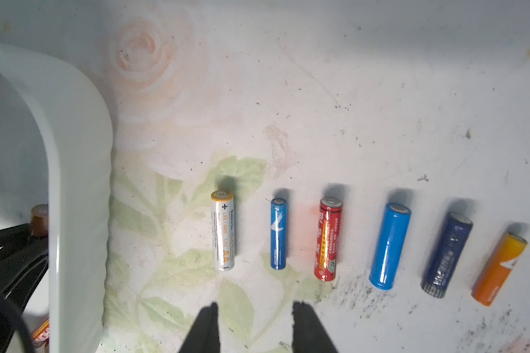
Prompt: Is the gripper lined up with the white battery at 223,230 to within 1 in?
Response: No.

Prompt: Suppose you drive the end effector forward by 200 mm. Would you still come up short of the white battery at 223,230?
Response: No.

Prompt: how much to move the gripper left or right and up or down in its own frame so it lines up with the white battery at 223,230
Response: Left 0.6 in and down 1.9 in.

